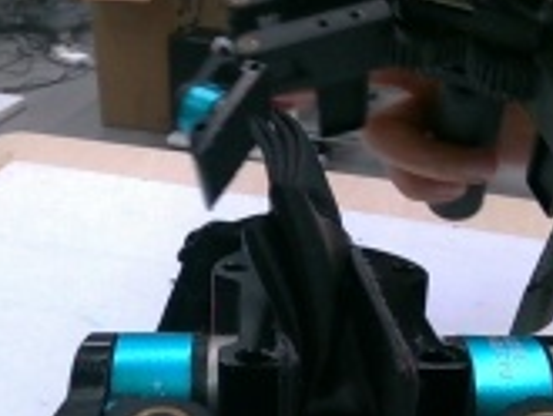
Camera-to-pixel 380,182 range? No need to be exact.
63 cm
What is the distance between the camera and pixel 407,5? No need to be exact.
22 cm
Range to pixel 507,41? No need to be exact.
22 cm
